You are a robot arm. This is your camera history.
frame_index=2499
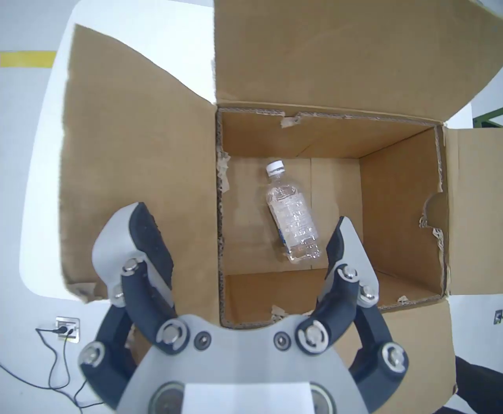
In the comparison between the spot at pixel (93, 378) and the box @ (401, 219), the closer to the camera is the spot at pixel (93, 378).
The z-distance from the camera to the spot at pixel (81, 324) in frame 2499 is 82.1 cm.
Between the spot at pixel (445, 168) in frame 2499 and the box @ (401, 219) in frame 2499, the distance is 9.9 cm.
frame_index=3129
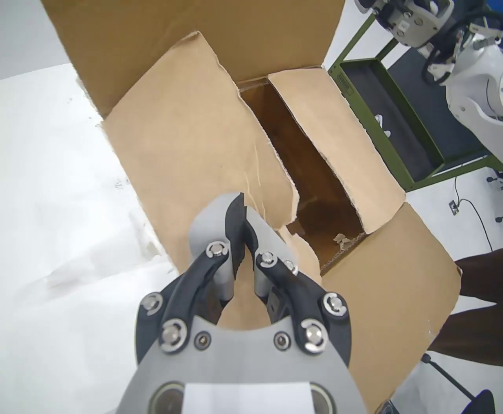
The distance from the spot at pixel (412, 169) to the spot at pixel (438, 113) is 46.9 cm.
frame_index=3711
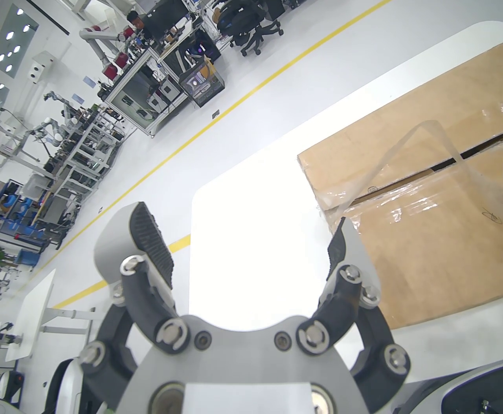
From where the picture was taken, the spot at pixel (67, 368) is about 121.6 cm away.
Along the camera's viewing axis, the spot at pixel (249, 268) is 44.3 cm out.
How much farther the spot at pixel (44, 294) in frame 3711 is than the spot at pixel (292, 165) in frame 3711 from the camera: 72.6 cm.
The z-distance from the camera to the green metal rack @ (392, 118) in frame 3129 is 89.1 cm.
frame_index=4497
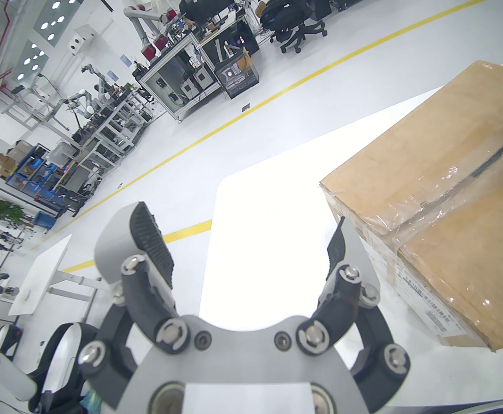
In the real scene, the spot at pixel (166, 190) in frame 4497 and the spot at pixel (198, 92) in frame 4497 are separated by 183.6 cm, point to point.
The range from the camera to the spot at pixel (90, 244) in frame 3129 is 27.6 cm.
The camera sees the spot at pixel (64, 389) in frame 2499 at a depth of 79.5 cm.
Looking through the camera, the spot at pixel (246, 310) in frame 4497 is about 40.6 cm away.
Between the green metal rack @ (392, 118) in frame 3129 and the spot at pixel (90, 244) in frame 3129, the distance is 126.2 cm.
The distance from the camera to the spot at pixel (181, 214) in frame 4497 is 185.8 cm.
